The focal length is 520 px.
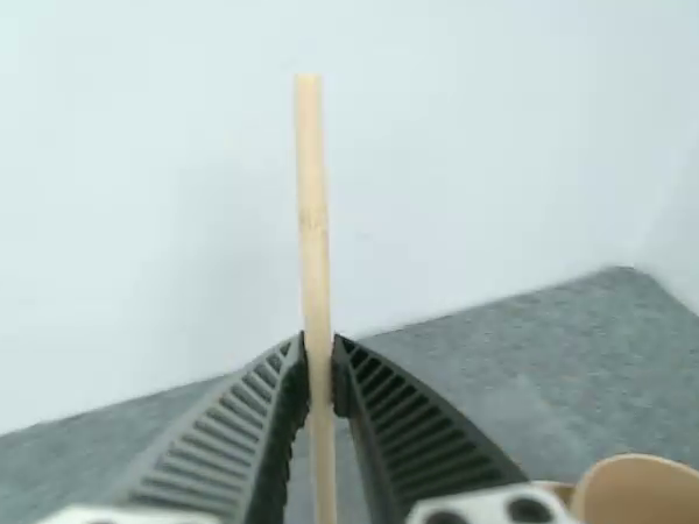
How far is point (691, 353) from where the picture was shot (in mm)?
591

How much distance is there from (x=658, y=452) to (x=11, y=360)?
55.2 cm

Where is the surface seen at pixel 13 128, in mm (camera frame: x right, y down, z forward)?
(-197, -78, 310)

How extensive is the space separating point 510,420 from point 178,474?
1.504 feet

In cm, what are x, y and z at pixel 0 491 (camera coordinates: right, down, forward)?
(-25.9, 17.1, 39.1)

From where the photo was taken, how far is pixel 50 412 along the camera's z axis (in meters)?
0.441

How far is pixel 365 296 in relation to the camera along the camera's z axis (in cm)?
52.9

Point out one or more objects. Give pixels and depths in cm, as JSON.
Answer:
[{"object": "wooden chopstick", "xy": [313, 238], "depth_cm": 11.9}]

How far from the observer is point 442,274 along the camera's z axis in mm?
562

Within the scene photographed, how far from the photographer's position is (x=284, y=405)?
0.105 m

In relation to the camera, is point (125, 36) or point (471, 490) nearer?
point (471, 490)

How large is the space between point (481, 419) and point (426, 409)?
0.422m

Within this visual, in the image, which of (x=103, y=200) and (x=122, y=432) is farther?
(x=122, y=432)

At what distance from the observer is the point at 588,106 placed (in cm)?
50.5

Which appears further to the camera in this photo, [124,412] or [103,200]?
[124,412]

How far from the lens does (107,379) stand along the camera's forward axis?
1.469 feet

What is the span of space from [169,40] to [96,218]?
0.131 meters

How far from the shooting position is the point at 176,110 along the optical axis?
34.3 centimetres
